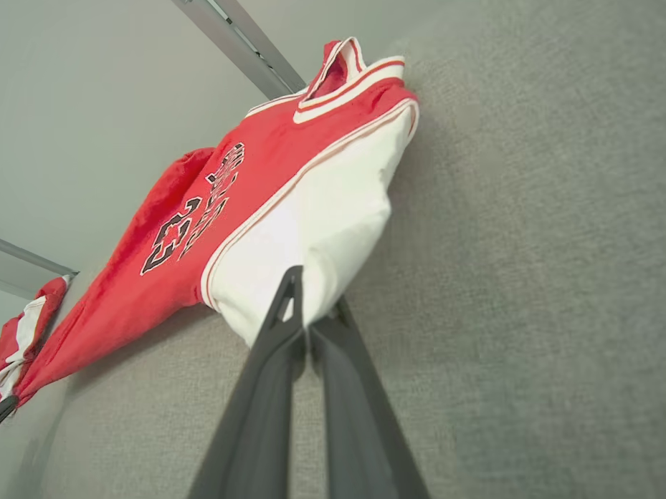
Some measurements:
* **the point at x=621, y=147 range from camera (centimeters):** 15.2
* **nearest to cam (the point at x=425, y=195|the point at x=614, y=183):** point at x=614, y=183
* **the point at x=58, y=40 z-depth (centimeters):** 54.7
* **Euclidean the point at x=621, y=147–the point at x=425, y=195 (centimeters):** 8.1
* **dist the point at x=614, y=183 to the point at x=113, y=151 (centimeters):** 87.1
* **the point at x=113, y=151 observed depth (centimeters):** 74.5
